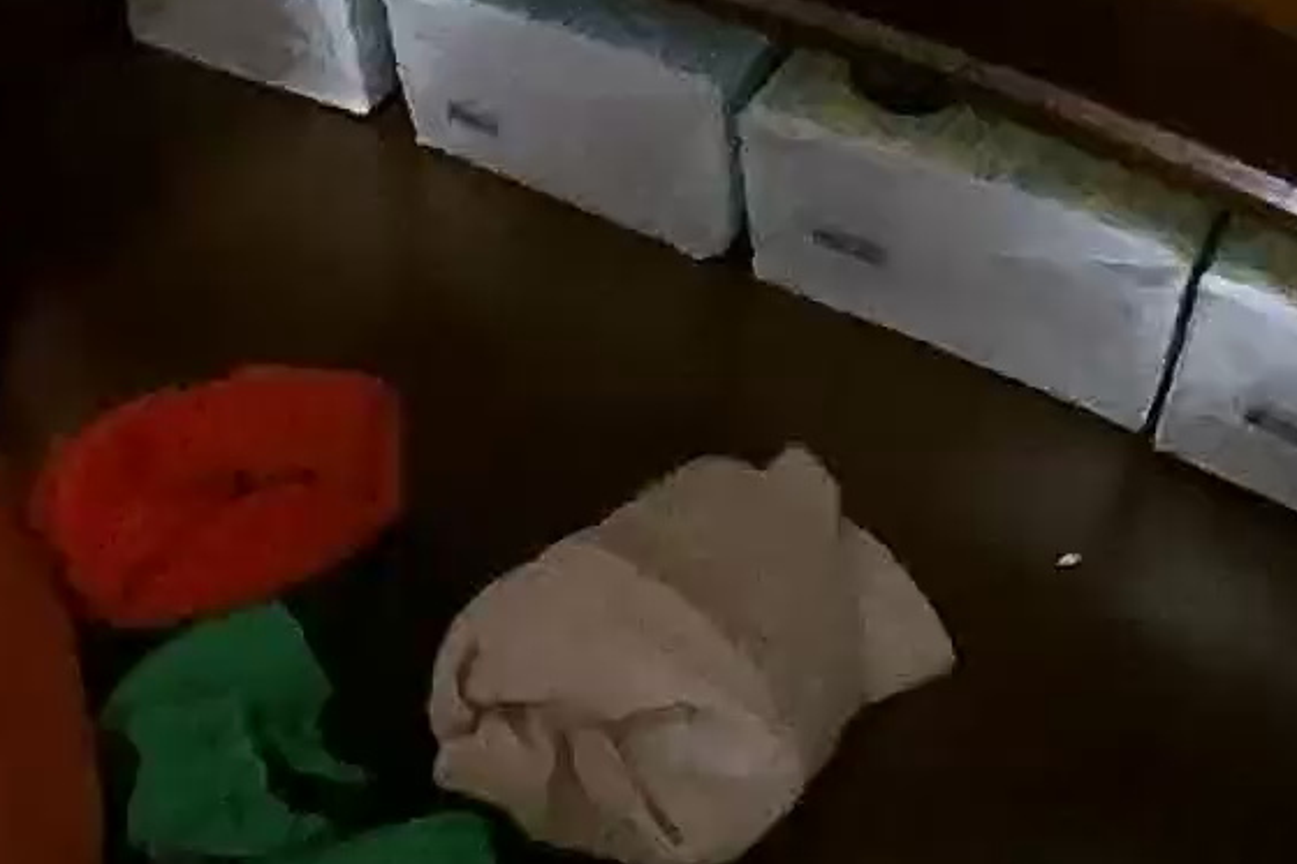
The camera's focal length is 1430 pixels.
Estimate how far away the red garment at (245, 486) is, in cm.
24.6
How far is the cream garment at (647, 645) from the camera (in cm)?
21.0
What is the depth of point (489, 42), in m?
0.305
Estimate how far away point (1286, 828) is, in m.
0.227
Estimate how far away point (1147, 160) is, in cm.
18.3
